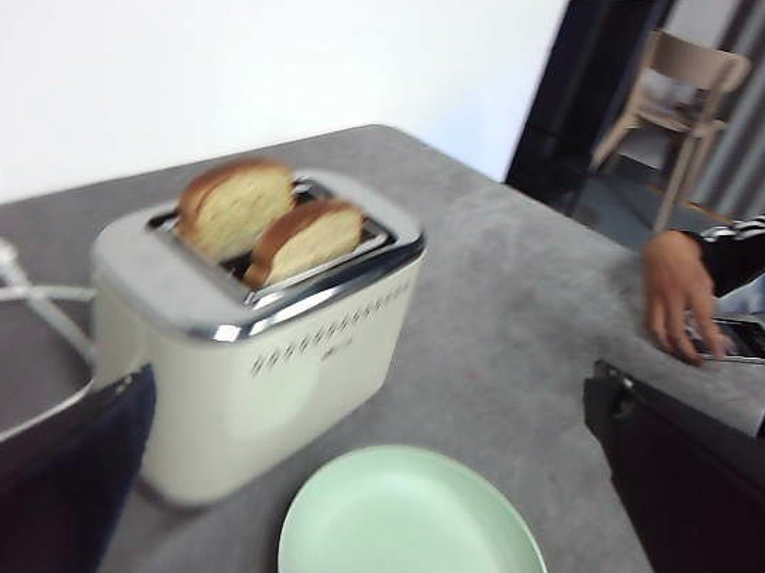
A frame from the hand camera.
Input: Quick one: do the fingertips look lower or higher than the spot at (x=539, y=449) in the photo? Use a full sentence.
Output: In the photo, the fingertips appear higher than the spot at (x=539, y=449).
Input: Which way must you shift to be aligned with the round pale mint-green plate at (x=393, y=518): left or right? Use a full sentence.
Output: For alignment with the round pale mint-green plate at (x=393, y=518), the direction of travel is right.
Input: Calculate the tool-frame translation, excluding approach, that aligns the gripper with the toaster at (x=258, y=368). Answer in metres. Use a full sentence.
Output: To center the toaster at (x=258, y=368) on the tool axis, the gripper moves 0.076 m to the left and 0.146 m down.
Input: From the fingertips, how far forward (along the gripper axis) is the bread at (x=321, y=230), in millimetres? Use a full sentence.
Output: Looking down the gripper's axis, the fingertips are behind the bread at (x=321, y=230) by 315 mm.
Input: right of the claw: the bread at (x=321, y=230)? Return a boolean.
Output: False
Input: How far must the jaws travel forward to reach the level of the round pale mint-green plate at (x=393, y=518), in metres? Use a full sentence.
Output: Projected onto the approach axis, the distance from the fingertips to the round pale mint-green plate at (x=393, y=518) comes to 0.285 m.
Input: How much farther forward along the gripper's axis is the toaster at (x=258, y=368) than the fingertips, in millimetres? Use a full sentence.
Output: Ignoring sideways offset, the toaster at (x=258, y=368) is ahead of the fingertips along the approach axis by 255 mm.
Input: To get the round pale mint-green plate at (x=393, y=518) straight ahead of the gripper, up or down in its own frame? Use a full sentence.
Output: To aim directly at the round pale mint-green plate at (x=393, y=518), the end effector must shift, in its own frame, down.
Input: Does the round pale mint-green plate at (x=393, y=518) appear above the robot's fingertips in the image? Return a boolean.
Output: False.
